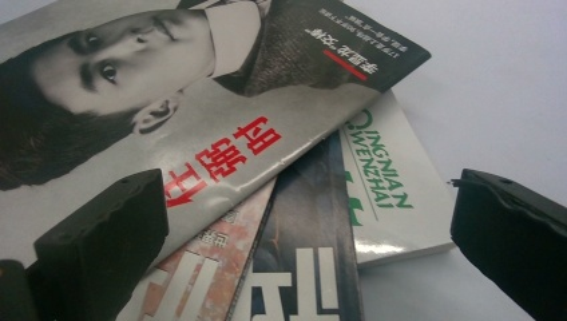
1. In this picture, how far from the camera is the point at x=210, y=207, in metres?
roughly 0.117 metres
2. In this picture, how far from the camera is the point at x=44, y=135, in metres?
roughly 0.136 metres
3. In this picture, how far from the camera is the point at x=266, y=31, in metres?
roughly 0.174 metres
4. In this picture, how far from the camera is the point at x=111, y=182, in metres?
roughly 0.120 metres
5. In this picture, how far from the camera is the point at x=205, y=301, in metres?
roughly 0.100 metres
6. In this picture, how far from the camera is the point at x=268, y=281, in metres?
roughly 0.109 metres
